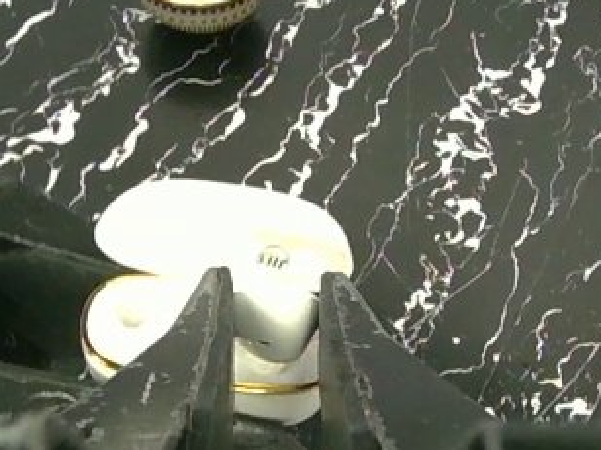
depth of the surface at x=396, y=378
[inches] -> Maybe 3.7 inches.
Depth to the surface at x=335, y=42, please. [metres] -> 0.620 metres, roughly.
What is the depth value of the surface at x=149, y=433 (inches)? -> Around 3.0 inches.
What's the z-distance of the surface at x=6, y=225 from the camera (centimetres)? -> 16.4 centimetres, roughly.
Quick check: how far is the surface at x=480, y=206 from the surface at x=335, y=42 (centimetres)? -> About 18.3 centimetres.
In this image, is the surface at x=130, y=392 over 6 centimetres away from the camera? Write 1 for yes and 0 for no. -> 1
